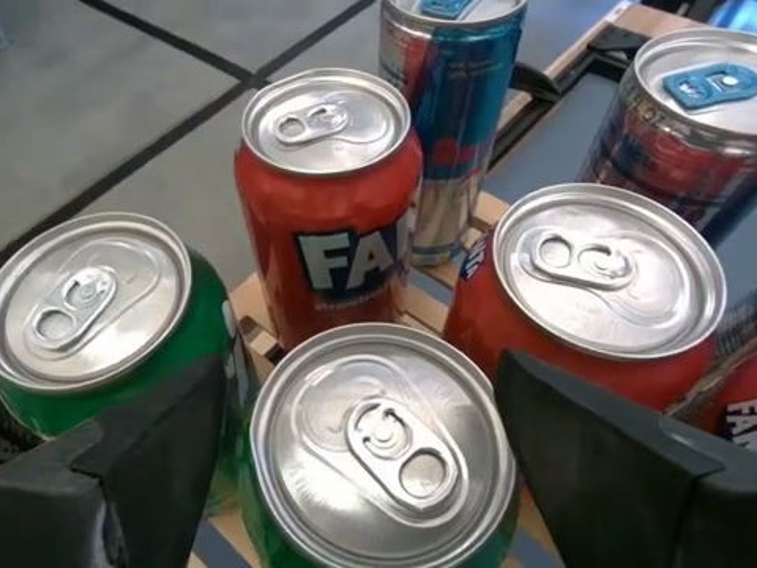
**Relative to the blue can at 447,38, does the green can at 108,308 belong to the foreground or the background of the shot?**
the foreground

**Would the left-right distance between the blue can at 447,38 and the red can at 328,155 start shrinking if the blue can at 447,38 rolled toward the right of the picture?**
no

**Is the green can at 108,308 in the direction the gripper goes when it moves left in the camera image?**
yes

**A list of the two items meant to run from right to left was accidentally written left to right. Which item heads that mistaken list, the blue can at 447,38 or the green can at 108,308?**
the green can

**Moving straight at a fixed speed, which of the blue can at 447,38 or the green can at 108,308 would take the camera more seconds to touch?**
the blue can

